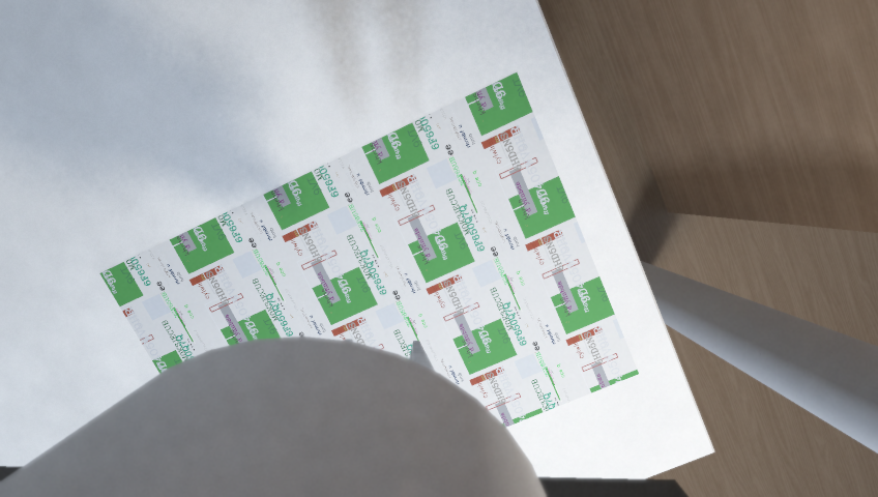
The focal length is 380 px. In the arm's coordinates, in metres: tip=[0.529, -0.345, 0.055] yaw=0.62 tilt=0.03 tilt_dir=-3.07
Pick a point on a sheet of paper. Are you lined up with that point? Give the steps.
Sheet of paper: at (403, 263)
Going straight down, the gripper lands at: (407, 287)
Gap right in the picture ~ -0.003 m
Gap up in the picture ~ 0.016 m
Picture right, in the arm's axes = (cos(yaw), sin(yaw)) = (cos(0.62), sin(0.62)) = (0.814, 0.581)
Picture up, in the arm's axes = (-sin(yaw), cos(yaw)) = (-0.581, 0.814)
Move = gap right * picture right + gap up * picture up = -0.003 * (0.814, 0.581) + 0.016 * (-0.581, 0.814) = (-0.012, 0.011) m
Target = tip + move = (0.529, -0.345) + (-0.012, 0.011) = (0.517, -0.334) m
Distance to move = sqrt((-0.012)**2 + 0.011**2) = 0.016 m
Lined up (within 0.02 m)? 0.016 < 0.02, so yes
